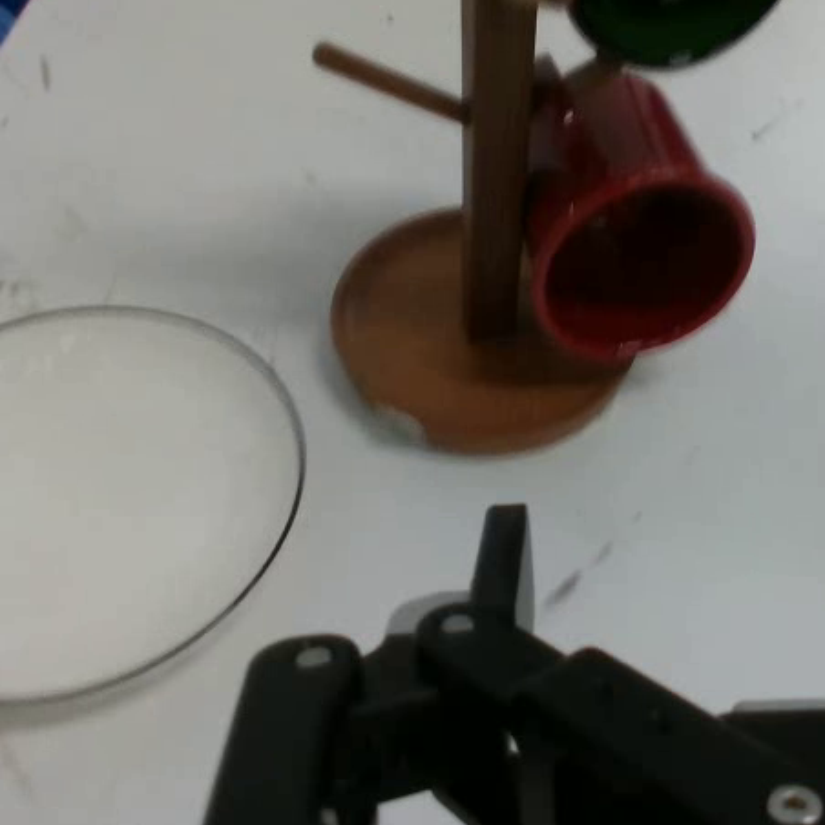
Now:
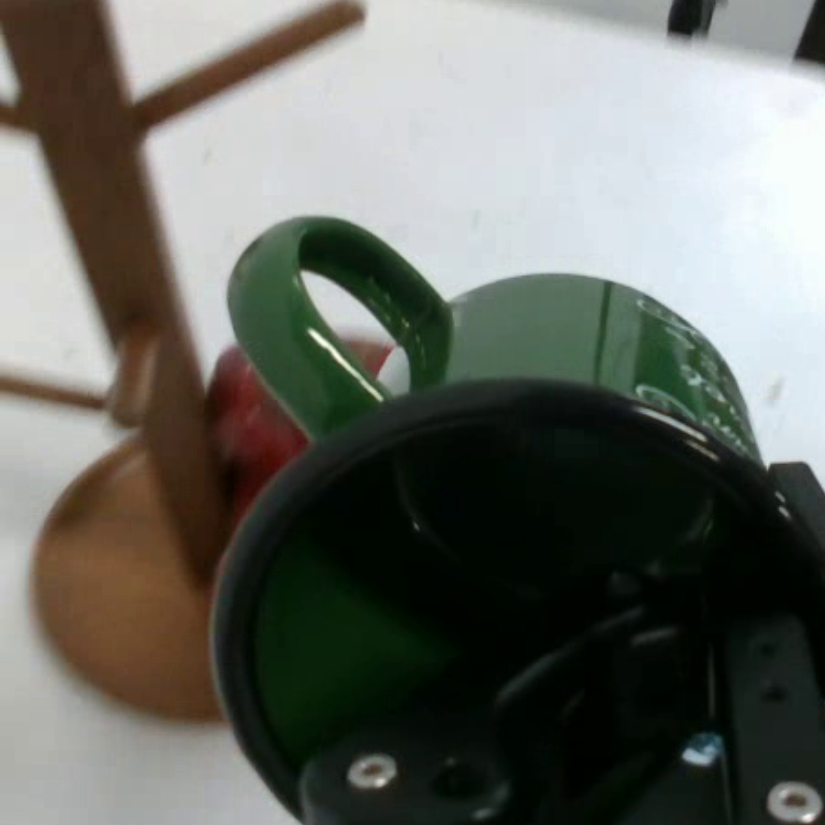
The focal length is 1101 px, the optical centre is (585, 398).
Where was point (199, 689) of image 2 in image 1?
[497, 414]
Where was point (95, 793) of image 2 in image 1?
[421, 506]
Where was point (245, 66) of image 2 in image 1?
out of view
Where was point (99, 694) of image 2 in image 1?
[405, 433]
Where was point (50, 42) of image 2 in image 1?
out of view
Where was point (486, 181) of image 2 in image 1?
hidden
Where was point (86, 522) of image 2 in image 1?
[371, 295]
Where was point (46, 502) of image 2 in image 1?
[322, 295]
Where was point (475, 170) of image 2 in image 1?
hidden
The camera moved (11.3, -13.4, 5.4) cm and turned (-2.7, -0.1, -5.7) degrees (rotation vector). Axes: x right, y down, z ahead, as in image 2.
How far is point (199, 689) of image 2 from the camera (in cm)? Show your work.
Match in image 1: (497, 414)
Lens distortion: small
Corrected for the turn = (497, 414) rotated by (2.7, 0.1, 5.7) degrees = (500, 353)
Parallax in y = 353 − 689 = -336 px
Pixels from centre = 353 − 398 = -45 px
Depth = (focal length × move down − pixels from centre × move ahead) ÷ parallax = (1101 × (-13.4) − (-45) × 5.4) ÷ (-336) = (-14753.4 − (-243)) ÷ (-336) = -14510.4 ÷ (-336) = 43.2 cm
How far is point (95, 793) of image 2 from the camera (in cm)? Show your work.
Match in image 1: (421, 506)
Lens distortion: small
Corrected for the turn = (421, 506) rotated by (2.7, 0.1, 5.7) degrees = (416, 437)
Parallax in y = 437 − 793 = -356 px
Pixels from centre = 437 − 398 = 39 px
Depth = (focal length × move down − pixels from centre × move ahead) ÷ parallax = (1101 × (-13.4) − 39 × 5.4) ÷ (-356) = (-14753.4 − 210.6) ÷ (-356) = -14964 ÷ (-356) = 42.0 cm
